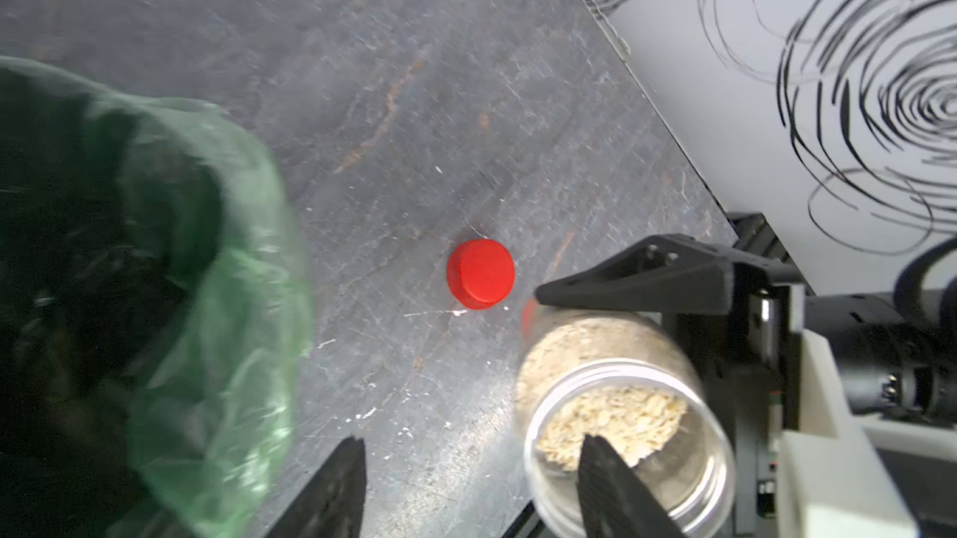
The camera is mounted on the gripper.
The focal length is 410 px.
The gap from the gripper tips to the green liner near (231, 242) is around 11.8 centimetres.
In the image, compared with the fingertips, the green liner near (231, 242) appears higher.
